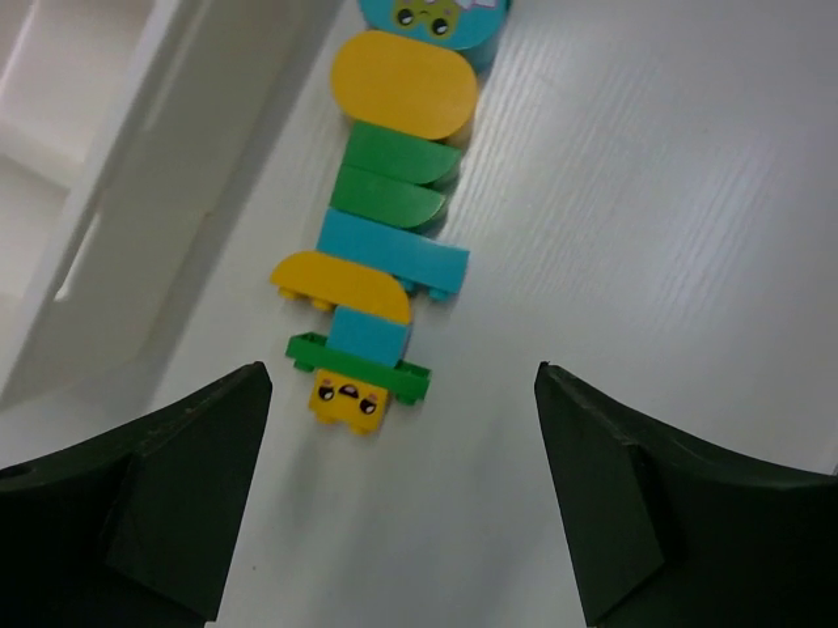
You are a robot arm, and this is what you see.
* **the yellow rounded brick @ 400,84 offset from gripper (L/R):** left: 0.2 centimetres
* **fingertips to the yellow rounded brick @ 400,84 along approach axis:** 12.8 centimetres
